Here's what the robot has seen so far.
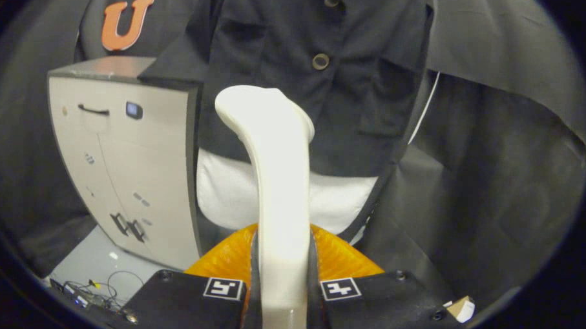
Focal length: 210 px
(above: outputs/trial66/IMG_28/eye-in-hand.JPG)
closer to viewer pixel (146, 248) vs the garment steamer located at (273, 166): garment steamer located at (273, 166)
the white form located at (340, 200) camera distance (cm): 39.2
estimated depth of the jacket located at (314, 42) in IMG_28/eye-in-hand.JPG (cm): 25.8
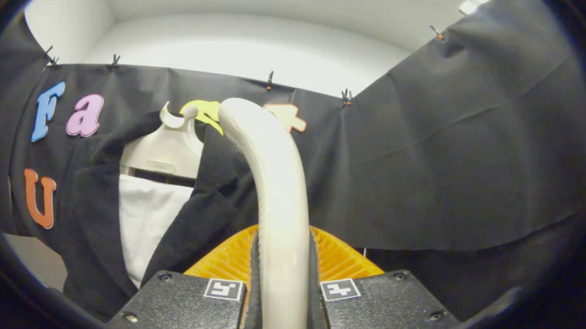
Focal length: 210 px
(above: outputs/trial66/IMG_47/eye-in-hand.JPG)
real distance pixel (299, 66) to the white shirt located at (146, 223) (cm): 105.8
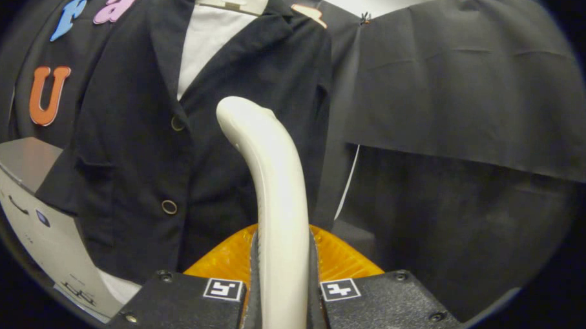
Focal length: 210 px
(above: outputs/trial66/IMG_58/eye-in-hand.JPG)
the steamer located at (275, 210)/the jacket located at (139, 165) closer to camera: steamer
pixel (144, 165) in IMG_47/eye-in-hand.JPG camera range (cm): 23.8
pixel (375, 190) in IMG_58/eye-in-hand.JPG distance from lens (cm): 79.2
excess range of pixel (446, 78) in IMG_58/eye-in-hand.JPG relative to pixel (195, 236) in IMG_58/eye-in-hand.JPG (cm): 18.5
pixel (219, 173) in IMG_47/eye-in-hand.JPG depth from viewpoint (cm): 25.5
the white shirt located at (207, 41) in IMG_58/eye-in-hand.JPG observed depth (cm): 23.1
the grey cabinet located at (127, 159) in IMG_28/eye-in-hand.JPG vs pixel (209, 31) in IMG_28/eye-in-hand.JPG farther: grey cabinet located at (127, 159) in IMG_28/eye-in-hand.JPG
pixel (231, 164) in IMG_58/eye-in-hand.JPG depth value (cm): 26.5
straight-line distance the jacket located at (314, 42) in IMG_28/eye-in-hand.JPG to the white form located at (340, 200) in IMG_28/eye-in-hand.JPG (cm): 32.3
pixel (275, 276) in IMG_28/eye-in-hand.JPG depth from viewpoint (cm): 9.5
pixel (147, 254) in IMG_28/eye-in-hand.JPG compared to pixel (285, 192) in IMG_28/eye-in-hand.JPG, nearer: pixel (285, 192) in IMG_28/eye-in-hand.JPG
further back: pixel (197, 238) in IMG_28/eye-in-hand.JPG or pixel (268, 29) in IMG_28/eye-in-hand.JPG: pixel (197, 238) in IMG_28/eye-in-hand.JPG
